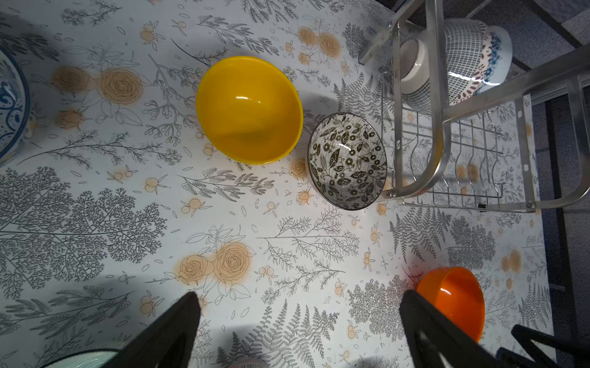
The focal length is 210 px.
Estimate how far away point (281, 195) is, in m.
0.28
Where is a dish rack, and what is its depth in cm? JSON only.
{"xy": [459, 137], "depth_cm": 44.9}
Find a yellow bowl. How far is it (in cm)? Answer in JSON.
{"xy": [249, 104], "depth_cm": 25.9}
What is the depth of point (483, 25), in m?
0.25
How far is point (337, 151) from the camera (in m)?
0.31
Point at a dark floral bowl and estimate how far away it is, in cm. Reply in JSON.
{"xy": [347, 162], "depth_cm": 31.2}
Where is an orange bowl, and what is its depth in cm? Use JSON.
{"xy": [449, 288], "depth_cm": 35.2}
